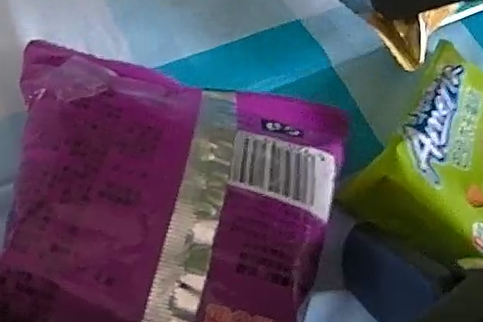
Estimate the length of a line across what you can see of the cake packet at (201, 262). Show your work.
True size ≈ 6.8 cm
Opposite edges: (8, 219), (311, 287)
Apparent size = sqrt((311 - 8)^2 + (287 - 219)^2) = 311 px
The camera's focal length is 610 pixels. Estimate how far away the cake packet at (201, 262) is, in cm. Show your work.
Depth = focal length * true size / apparent size = 610 * 6.8 / 311 = 13.3 cm
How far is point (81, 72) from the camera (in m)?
0.150
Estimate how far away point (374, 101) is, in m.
0.177
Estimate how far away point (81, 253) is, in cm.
12.4
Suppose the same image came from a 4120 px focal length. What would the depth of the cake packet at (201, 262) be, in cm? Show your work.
Depth = focal length * true size / apparent size = 4120 * 6.8 / 311 = 90.1 cm
